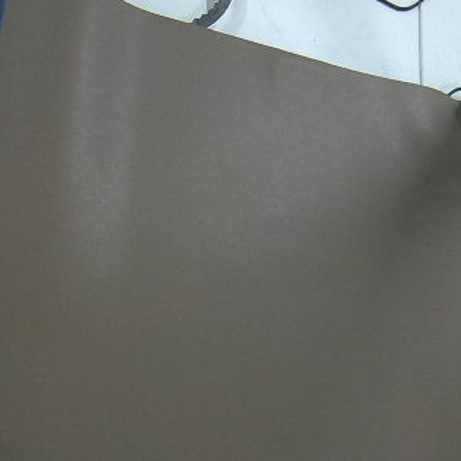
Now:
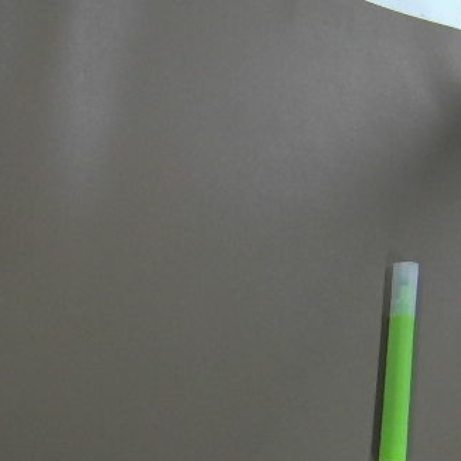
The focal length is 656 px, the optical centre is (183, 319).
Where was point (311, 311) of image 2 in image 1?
[321, 355]
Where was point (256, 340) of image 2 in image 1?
[274, 386]
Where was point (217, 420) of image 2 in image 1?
out of view
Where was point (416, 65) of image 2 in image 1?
[388, 121]
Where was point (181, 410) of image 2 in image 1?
[214, 459]
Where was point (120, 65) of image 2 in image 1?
[127, 145]
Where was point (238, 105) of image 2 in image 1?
[235, 171]
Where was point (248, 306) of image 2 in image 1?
[264, 355]
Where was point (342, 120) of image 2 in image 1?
[329, 177]
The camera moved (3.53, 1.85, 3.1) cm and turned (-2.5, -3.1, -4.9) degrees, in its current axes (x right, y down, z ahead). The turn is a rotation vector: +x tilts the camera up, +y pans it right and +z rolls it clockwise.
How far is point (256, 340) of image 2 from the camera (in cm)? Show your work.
Match in image 1: (274, 386)
Lens distortion: small
With the camera's turn undone = (274, 386) rotated by (2.5, 3.1, 4.9) degrees = (305, 367)
Parallax in x = 305 − 256 = 49 px
Pixels from centre = 305 − 183 = 122 px
Depth = (focal length × move right − pixels from centre × move ahead) / parallax = (656 × 3.53 − 122 × 3.1) / 49 = (2315.68 − 378.2) / 49 = 1937.48 / 49 = 39.5 cm
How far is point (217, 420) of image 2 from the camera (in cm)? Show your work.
Match in image 1: out of view, so can't triangulate
Depth by eye ≈ 38.0 cm
